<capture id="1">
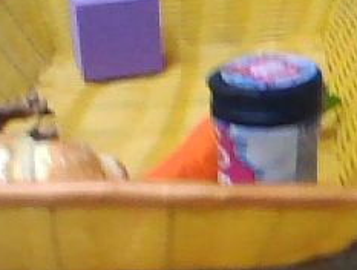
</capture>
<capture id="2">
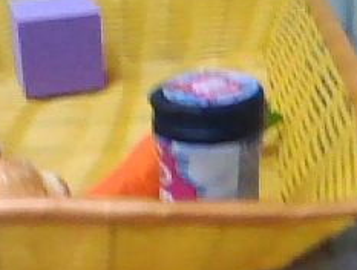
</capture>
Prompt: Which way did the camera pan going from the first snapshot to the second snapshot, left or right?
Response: right

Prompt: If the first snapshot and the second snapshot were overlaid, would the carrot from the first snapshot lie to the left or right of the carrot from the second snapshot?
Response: right

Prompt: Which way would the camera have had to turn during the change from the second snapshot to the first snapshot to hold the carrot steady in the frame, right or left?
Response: right

